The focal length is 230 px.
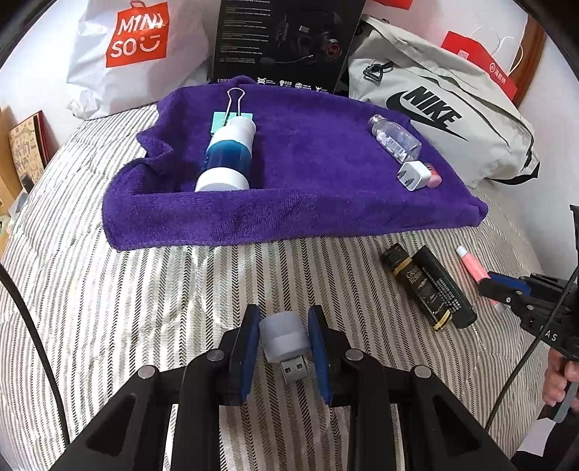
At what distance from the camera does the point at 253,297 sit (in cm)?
13.1

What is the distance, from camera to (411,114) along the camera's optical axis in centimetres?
29.2

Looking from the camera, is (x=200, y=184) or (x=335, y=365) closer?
(x=335, y=365)

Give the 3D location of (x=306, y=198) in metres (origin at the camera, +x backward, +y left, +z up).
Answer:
(-0.137, -0.010, 0.022)

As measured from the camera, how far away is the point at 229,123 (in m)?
0.185

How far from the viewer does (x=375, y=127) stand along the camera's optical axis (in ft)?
0.877

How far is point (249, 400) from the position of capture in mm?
94

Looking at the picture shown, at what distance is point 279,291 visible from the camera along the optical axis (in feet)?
0.447

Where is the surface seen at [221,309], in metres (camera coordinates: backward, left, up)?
(-0.123, 0.039, -0.042)

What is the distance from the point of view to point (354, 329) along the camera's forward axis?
130 millimetres

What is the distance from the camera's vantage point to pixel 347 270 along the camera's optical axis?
0.155 metres

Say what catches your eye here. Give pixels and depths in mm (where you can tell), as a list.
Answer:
- small white USB plug-in light (285, 340): 98 mm
- black box (287, 35)
- shopping bag (138, 43)
- blue-and-white bottle (227, 158): 142 mm
- purple towel (306, 203): 140 mm
- clear bottle (395, 138)

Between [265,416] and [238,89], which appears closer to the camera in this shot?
[265,416]

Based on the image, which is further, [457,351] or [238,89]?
[238,89]

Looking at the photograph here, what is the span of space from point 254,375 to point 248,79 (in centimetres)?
31.7

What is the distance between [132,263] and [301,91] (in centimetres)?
27.4

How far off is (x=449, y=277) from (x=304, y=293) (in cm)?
11.8

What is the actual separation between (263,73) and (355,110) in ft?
0.518
